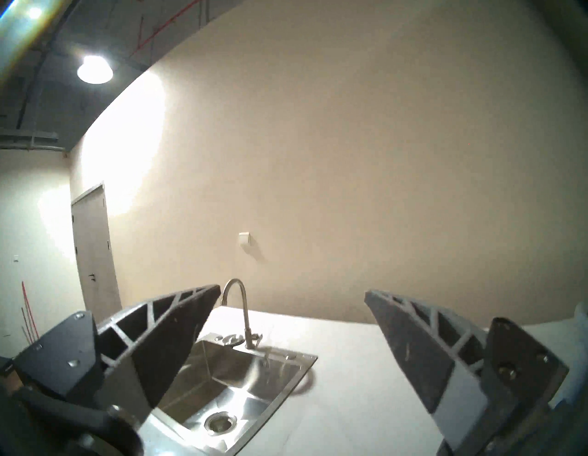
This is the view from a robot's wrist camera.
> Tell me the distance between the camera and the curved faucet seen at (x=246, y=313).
0.82 meters
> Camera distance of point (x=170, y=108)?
1.64 meters
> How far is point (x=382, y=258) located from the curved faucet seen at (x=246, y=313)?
0.68 meters
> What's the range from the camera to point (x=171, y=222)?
1.70 meters
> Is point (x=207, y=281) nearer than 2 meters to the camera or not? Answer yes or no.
yes
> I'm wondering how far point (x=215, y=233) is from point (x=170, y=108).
1.09 meters
